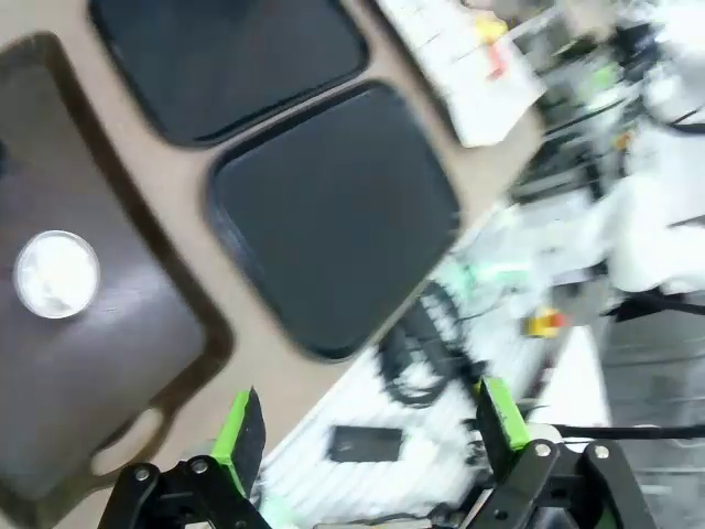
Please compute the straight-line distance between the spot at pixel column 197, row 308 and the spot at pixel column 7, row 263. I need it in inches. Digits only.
7.3
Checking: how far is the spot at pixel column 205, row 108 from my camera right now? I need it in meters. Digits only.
0.379
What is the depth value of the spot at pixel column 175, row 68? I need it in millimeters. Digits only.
361
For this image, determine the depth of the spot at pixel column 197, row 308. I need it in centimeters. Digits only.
35.2
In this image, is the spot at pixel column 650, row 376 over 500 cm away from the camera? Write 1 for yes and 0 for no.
0
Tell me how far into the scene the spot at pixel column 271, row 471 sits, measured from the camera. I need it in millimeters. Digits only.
538
